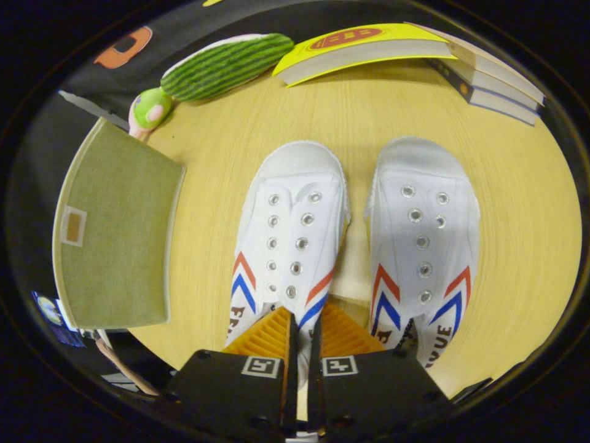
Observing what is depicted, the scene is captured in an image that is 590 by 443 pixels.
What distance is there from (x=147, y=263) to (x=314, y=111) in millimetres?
311

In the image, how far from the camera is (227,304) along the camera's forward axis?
7.34 inches

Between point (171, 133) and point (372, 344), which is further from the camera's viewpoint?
point (171, 133)

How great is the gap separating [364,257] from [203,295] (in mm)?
182

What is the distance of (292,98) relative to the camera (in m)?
0.23

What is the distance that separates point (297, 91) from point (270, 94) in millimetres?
48

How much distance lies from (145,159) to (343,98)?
27.6 centimetres

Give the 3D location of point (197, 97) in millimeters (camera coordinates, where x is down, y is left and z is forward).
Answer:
(-294, 207, 291)

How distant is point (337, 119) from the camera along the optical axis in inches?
7.89

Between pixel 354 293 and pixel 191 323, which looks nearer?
pixel 354 293

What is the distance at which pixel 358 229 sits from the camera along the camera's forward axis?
0.16 meters

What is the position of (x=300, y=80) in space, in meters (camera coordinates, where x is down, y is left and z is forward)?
(-0.250, -0.005, 0.230)

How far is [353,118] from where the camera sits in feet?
0.64

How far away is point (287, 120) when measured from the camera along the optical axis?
0.22m

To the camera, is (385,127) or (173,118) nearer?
(385,127)

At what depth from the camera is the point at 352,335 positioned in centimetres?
8.7

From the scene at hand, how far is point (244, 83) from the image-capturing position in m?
0.29
